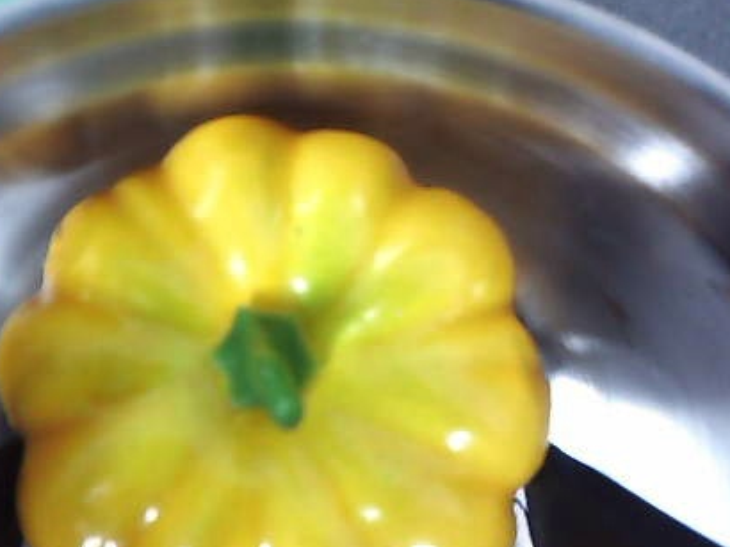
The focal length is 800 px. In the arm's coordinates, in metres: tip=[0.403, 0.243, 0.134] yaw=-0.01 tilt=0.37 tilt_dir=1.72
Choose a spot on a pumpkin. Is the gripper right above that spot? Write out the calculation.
Pumpkin: at (269, 401)
Going straight down, the gripper lands at: (280, 464)
Offset right in the picture ≈ 0.000 m
Offset up in the picture ≈ 0.014 m
Picture right, in the arm's axes = (cos(yaw), sin(yaw)) = (cos(-0.01), sin(-0.01)) = (1.000, -0.010)
Picture up, in the arm's axes = (-sin(yaw), cos(yaw)) = (0.010, 1.000)
Move = offset right * picture right + offset up * picture up = 0.000 * (1.000, -0.010) + 0.014 * (0.010, 1.000) = (0.000, 0.014) m
Goal = tip + move = (0.403, 0.243) + (0.000, 0.014) = (0.403, 0.257) m
Length of the move = sqrt(0.000^2 + 0.014^2) = 0.014 m
Lined up (within 0.02 m)? 0.014 < 0.02, so yes
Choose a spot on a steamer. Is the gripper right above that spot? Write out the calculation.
Steamer: at (688, 383)
Going straight down, the gripper lands at: (280, 464)
Offset right in the picture ≈ 0.073 m
Offset up in the picture ≈ 0.010 m
Picture right, in the arm's axes = (cos(yaw), sin(yaw)) = (cos(-0.01), sin(-0.01)) = (1.000, -0.010)
Picture up, in the arm's axes = (-sin(yaw), cos(yaw)) = (0.010, 1.000)
Move = offset right * picture right + offset up * picture up = 0.073 * (1.000, -0.010) + 0.010 * (0.010, 1.000) = (0.073, 0.009) m
Goal = tip + move = (0.403, 0.243) + (0.073, 0.009) = (0.476, 0.252) m
Length of the move = sqrt(0.073^2 + 0.009^2) = 0.074 m
Lined up (within 0.02 m)? 0.074 >= 0.02, so no
